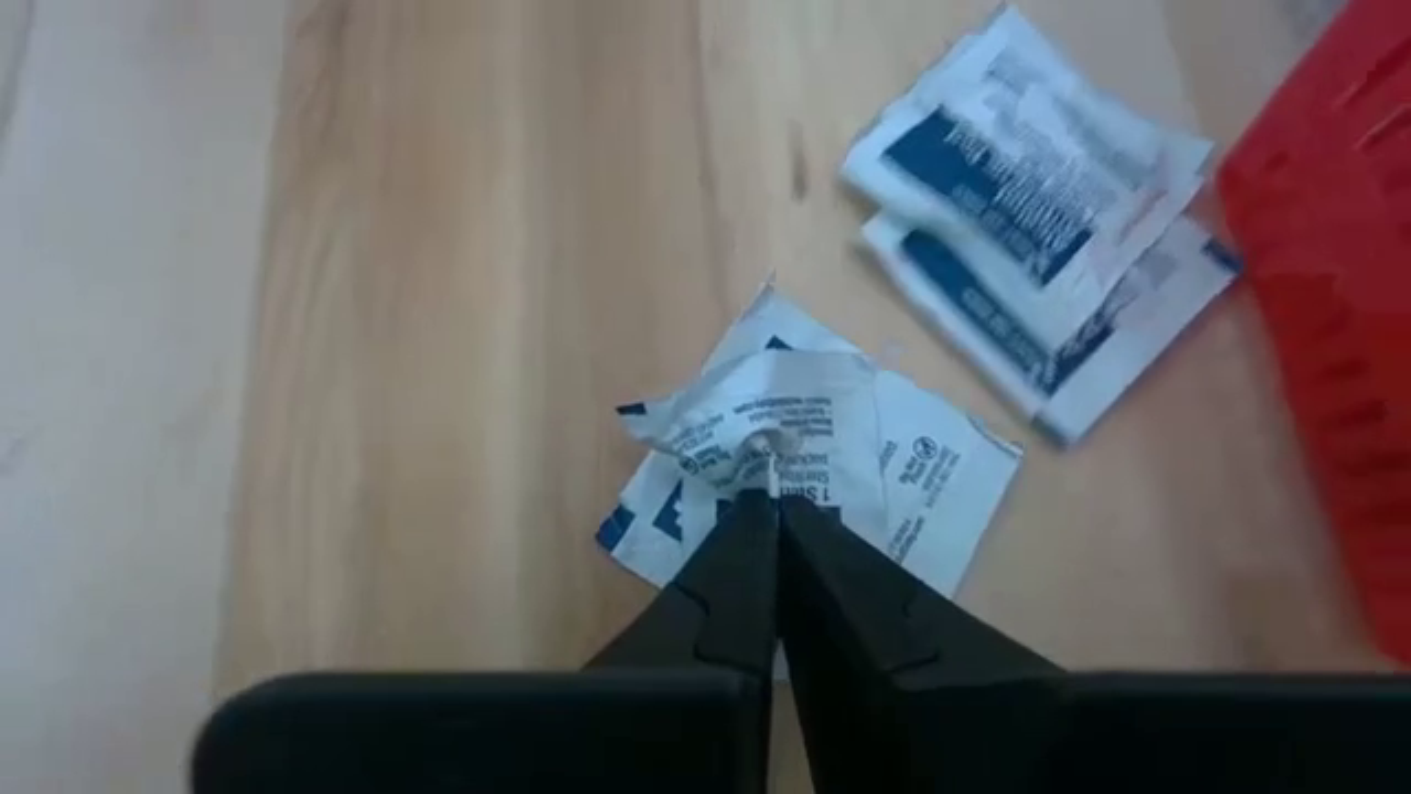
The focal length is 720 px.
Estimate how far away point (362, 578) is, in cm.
10.4
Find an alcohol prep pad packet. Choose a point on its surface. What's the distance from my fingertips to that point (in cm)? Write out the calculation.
Where the fingertips would meet: at (776, 521), depth ≈ 10.9 cm
Alcohol prep pad packet: at (1006, 155), depth ≈ 12.8 cm
Ahead = object depth - fingertip depth = 12.8 - 10.9 = 1.9 cm
Right of the fingertips ≈ 4.3 cm
Down from the fingertips ≈ -6.2 cm
Straight-line distance = √(ahead² + right² + down²) = √(1.9² + 4.3² + (-6.2)²) = 7.8 cm
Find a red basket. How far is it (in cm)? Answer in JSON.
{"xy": [1315, 173], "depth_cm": 11.2}
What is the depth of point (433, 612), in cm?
10.3
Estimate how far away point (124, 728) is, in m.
0.10
